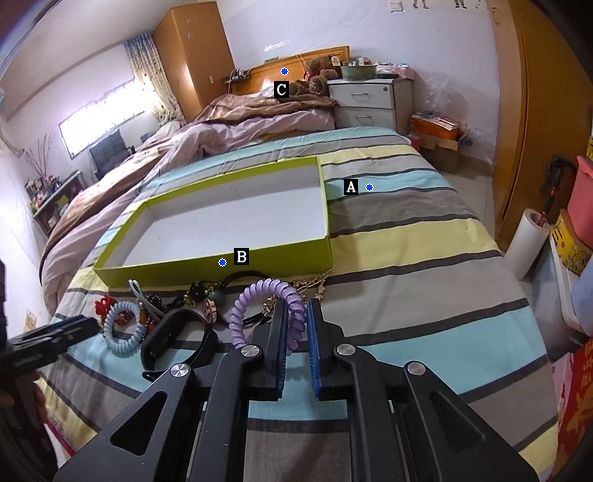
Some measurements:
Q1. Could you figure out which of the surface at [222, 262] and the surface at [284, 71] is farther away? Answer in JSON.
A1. {"result": "surface at [284, 71]"}

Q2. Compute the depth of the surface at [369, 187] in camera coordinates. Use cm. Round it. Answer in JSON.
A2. {"result_cm": 24}

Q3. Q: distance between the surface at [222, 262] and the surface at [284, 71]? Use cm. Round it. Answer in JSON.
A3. {"result_cm": 211}

